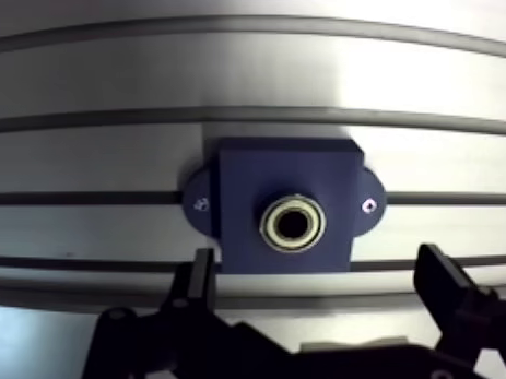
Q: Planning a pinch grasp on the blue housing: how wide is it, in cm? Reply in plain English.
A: I'd estimate 7.7 cm.
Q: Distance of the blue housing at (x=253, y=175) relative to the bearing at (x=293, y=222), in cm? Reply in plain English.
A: It's about 3.3 cm.
